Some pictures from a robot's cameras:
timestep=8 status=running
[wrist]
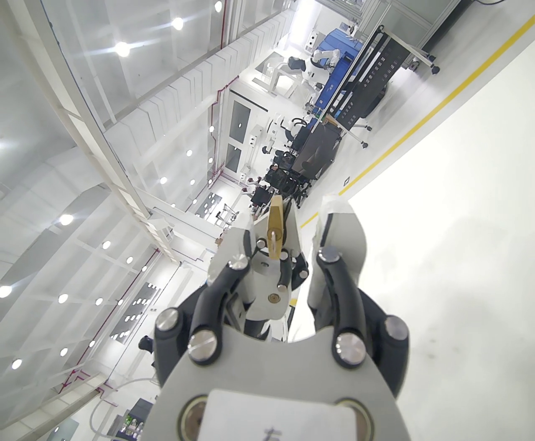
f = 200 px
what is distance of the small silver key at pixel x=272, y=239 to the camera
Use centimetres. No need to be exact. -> 17
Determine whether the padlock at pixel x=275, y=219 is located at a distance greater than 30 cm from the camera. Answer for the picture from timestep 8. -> nope
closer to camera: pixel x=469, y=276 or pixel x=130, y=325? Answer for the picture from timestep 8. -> pixel x=469, y=276
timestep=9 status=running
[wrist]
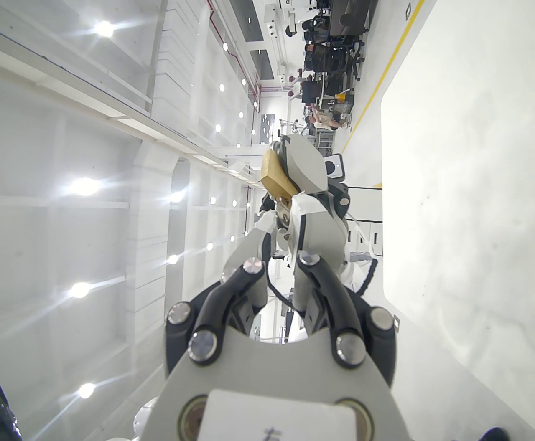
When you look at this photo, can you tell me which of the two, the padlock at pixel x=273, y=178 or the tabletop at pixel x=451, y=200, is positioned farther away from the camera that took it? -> tabletop
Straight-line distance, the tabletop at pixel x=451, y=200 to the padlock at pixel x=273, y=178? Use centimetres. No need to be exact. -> 32
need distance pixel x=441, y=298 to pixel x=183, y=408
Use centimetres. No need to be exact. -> 42
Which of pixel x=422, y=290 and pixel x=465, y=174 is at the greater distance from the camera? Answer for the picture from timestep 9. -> pixel x=422, y=290
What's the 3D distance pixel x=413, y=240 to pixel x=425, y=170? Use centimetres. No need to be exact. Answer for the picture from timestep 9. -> 15
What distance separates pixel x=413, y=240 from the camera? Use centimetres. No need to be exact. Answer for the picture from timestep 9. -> 41
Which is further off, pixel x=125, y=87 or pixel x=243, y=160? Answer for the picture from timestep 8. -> pixel x=243, y=160
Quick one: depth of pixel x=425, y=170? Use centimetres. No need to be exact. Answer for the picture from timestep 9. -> 37
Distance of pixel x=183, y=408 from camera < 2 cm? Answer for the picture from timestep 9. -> nope
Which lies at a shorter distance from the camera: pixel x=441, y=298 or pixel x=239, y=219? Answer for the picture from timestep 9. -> pixel x=441, y=298
